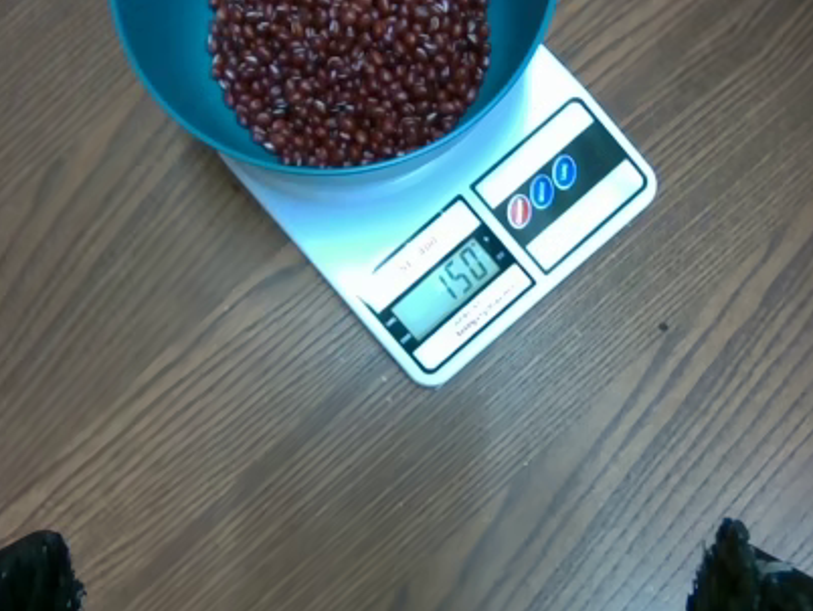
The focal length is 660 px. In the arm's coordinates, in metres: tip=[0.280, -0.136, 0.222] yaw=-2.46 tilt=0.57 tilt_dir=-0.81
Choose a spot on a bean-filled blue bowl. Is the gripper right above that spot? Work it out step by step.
Bean-filled blue bowl: pixel (162, 13)
Going straight down, the gripper lands at: (418, 457)
Gap right in the image: about -0.103 m
Gap up in the image: about 0.184 m
Image right, in the arm's axes = (cos(yaw), sin(yaw)) = (cos(-2.46), sin(-2.46)) = (-0.777, -0.630)
Image up, in the arm's axes = (-sin(yaw), cos(yaw)) = (0.630, -0.777)
Move = gap right * image right + gap up * image up = -0.103 * (-0.777, -0.630) + 0.184 * (0.630, -0.777) = (0.196, -0.078) m
New position = tip + move = (0.280, -0.136) + (0.196, -0.078) = (0.476, -0.214) m
Length of the move = sqrt(0.196^2 + (-0.078)^2) = 0.211 m
Lined up (within 0.02 m)? 0.211 >= 0.02, so no
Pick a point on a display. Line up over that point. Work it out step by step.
Display: pixel (464, 274)
Going straight down, the gripper lands at: (418, 457)
Gap right in the image: about 0.022 m
Gap up in the image: about 0.088 m
Image right, in the arm's axes = (cos(yaw), sin(yaw)) = (cos(-2.46), sin(-2.46)) = (-0.777, -0.630)
Image up, in the arm's axes = (-sin(yaw), cos(yaw)) = (0.630, -0.777)
Move = gap right * image right + gap up * image up = 0.022 * (-0.777, -0.630) + 0.088 * (0.630, -0.777) = (0.038, -0.082) m
New position = tip + move = (0.280, -0.136) + (0.038, -0.082) = (0.318, -0.218) m
Length of the move = sqrt(0.038^2 + (-0.082)^2) = 0.090 m
Lined up already (within 0.02 m)? 0.090 >= 0.02, so no
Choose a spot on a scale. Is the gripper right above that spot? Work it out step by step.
Scale: pixel (445, 235)
Going straight down, the gripper lands at: (418, 457)
Gap right in the image: about 0.013 m
Gap up in the image: about 0.105 m
Image right, in the arm's axes = (cos(yaw), sin(yaw)) = (cos(-2.46), sin(-2.46)) = (-0.777, -0.630)
Image up, in the arm's axes = (-sin(yaw), cos(yaw)) = (0.630, -0.777)
Move = gap right * image right + gap up * image up = 0.013 * (-0.777, -0.630) + 0.105 * (0.630, -0.777) = (0.056, -0.090) m
New position = tip + move = (0.280, -0.136) + (0.056, -0.090) = (0.336, -0.226) m
Length of the move = sqrt(0.056^2 + (-0.090)^2) = 0.106 m
Lined up (within 0.02 m)? 0.106 >= 0.02, so no
